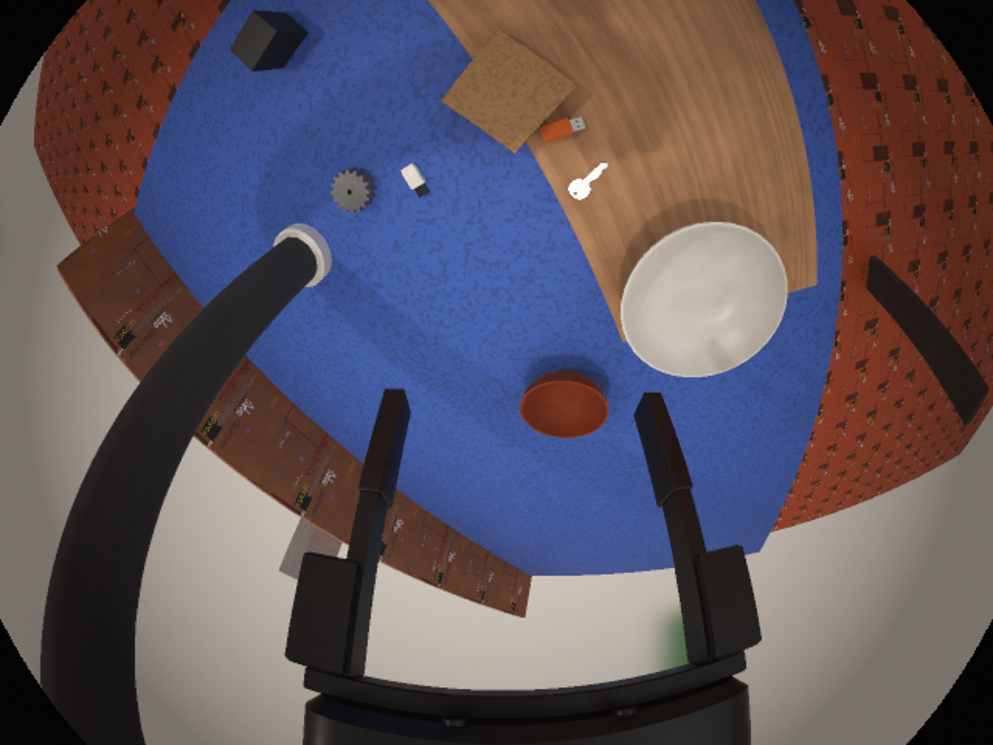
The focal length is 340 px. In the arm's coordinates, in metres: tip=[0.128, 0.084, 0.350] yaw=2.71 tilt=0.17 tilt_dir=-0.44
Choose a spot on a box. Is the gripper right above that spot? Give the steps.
Box: pixel (508, 90)
Going straight down, the gripper lands at: (556, 190)
Error right in the picture: about -0.047 m
Error up in the picture: about 0.099 m
Picture right, in the arm's axes = (cos(yaw), sin(yaw)) = (cos(2.71), sin(2.71)) = (-0.908, 0.418)
Picture up, in the arm's axes = (-sin(yaw), cos(yaw)) = (-0.418, -0.908)
Move = error right * picture right + error up * picture up = -0.047 * (-0.908, 0.418) + 0.099 * (-0.418, -0.908) = (0.001, -0.110) m
Goal = tip + move = (0.128, 0.084) + (0.001, -0.110) = (0.129, -0.026) m
Distance to move = sqrt(0.001^2 + (-0.110)^2) = 0.110 m
Lined up (within 0.02 m)? 0.110 >= 0.02, so no
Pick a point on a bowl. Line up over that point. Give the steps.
Bowl: pixel (703, 300)
Going straight down, the gripper lands at: (556, 190)
Error right in the picture: about 0.187 m
Error up in the picture: about -0.095 m
Picture right, in the arm's axes = (cos(yaw), sin(yaw)) = (cos(2.71), sin(2.71)) = (-0.908, 0.418)
Picture up, in the arm's axes = (-sin(yaw), cos(yaw)) = (-0.418, -0.908)
Move = error right * picture right + error up * picture up = 0.187 * (-0.908, 0.418) + (-0.095) * (-0.418, -0.908) = (-0.130, 0.164) m
Goal = tip + move = (0.128, 0.084) + (-0.130, 0.164) = (-0.002, 0.248) m
Distance to move = sqrt((-0.130)^2 + 0.164^2) = 0.209 m
Lined up before the move (within 0.02 m)? 0.209 >= 0.02, so no
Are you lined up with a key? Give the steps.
Key: pixel (584, 183)
Going straight down, the gripper lands at: (556, 190)
Error right in the picture: about 0.026 m
Error up in the picture: about 0.012 m
Picture right, in the arm's axes = (cos(yaw), sin(yaw)) = (cos(2.71), sin(2.71)) = (-0.908, 0.418)
Picture up, in the arm's axes = (-sin(yaw), cos(yaw)) = (-0.418, -0.908)
Move = error right * picture right + error up * picture up = 0.026 * (-0.908, 0.418) + 0.012 * (-0.418, -0.908) = (-0.029, 0.000) m
Goal = tip + move = (0.128, 0.084) + (-0.029, 0.000) = (0.099, 0.084) m
Distance to move = sqrt((-0.029)^2 + 0.000^2) = 0.029 m
Lined up (within 0.02 m)? 0.029 >= 0.02, so no
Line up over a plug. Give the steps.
Plug: pixel (415, 179)
Going straight down, the gripper lands at: (556, 190)
Error right in the picture: about -0.144 m
Error up in the picture: about 0.010 m
Picture right, in the arm's axes = (cos(yaw), sin(yaw)) = (cos(2.71), sin(2.71)) = (-0.908, 0.418)
Picture up, in the arm's axes = (-sin(yaw), cos(yaw)) = (-0.418, -0.908)
Move = error right * picture right + error up * picture up = -0.144 * (-0.908, 0.418) + 0.010 * (-0.418, -0.908) = (0.127, -0.069) m
Goal = tip + move = (0.128, 0.084) + (0.127, -0.069) = (0.255, 0.015) m
Distance to move = sqrt(0.127^2 + (-0.069)^2) = 0.145 m
Lined up before the move (within 0.02 m)? 0.145 >= 0.02, so no
